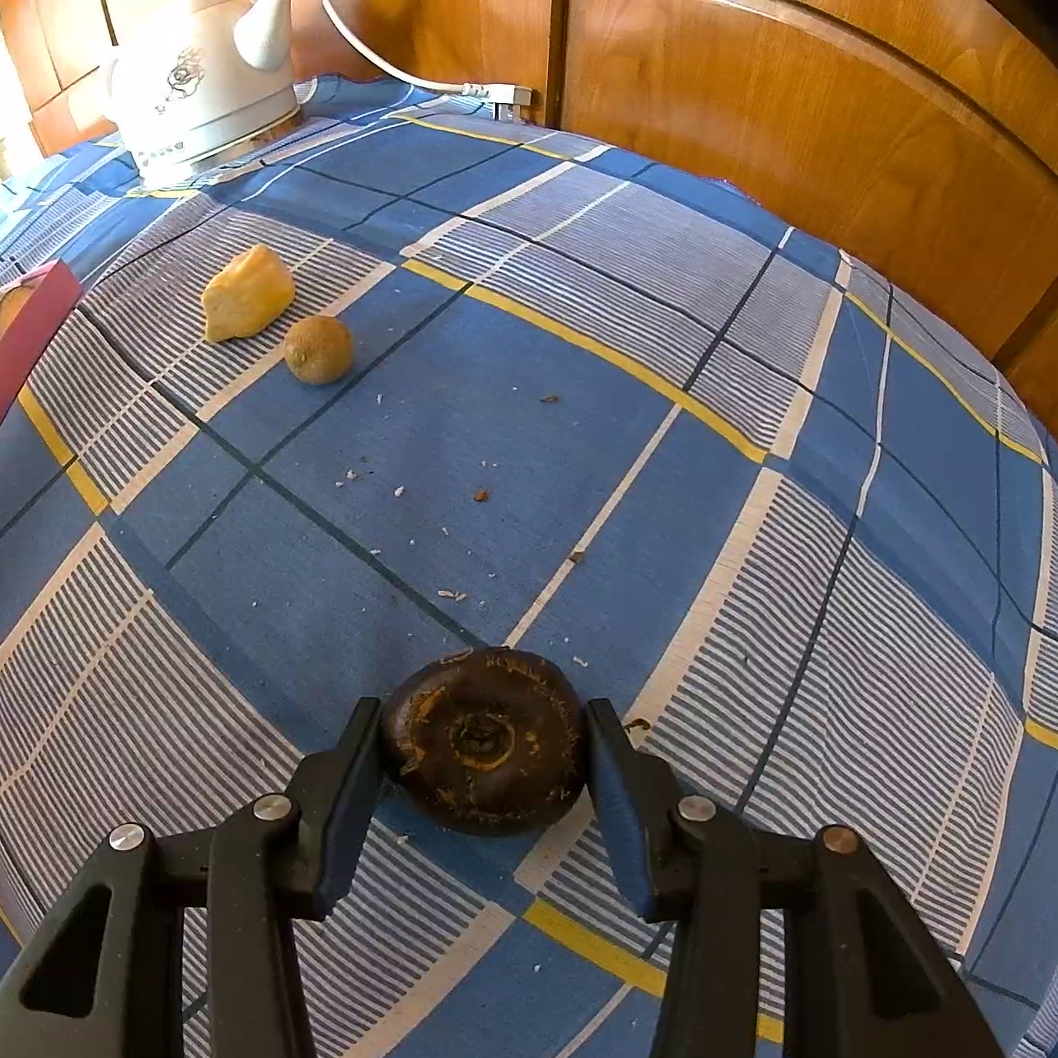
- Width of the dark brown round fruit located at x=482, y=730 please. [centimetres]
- The true width of the dark brown round fruit located at x=482, y=730 is 4.4 centimetres.
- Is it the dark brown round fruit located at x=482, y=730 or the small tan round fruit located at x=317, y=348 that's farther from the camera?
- From the camera's viewpoint, the farther of the dark brown round fruit located at x=482, y=730 and the small tan round fruit located at x=317, y=348 is the small tan round fruit.
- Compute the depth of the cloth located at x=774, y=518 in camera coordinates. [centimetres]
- The z-distance from the camera to the cloth located at x=774, y=518 is 14.4 centimetres.
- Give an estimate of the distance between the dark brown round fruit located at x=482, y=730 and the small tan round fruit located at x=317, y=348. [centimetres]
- The actual distance between the dark brown round fruit located at x=482, y=730 and the small tan round fruit located at x=317, y=348 is close to 12.6 centimetres.
